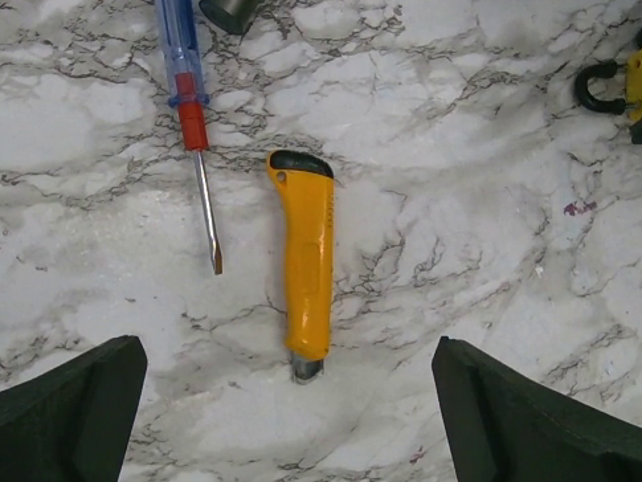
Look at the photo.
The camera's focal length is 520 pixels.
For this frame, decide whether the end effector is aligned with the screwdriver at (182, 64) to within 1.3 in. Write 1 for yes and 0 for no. 0
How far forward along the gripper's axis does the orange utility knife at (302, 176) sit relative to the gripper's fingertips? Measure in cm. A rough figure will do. 16 cm.
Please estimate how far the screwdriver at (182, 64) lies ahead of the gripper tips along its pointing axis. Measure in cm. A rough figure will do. 20 cm.
